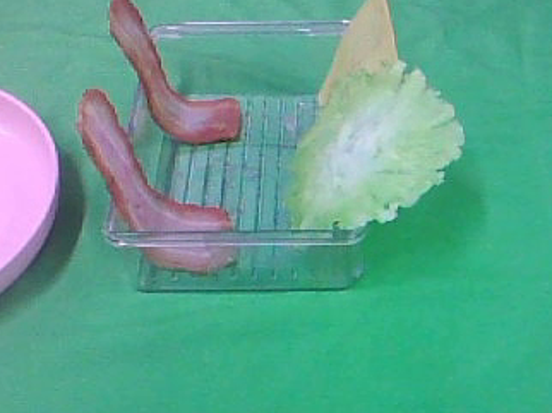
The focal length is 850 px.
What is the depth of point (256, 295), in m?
0.457
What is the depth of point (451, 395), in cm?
41.5
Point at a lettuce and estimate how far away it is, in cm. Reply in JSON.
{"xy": [381, 146], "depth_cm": 44.9}
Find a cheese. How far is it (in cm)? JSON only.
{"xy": [369, 45], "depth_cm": 49.2}
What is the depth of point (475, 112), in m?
0.555
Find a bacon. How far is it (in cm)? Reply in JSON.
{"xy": [189, 120], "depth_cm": 53.3}
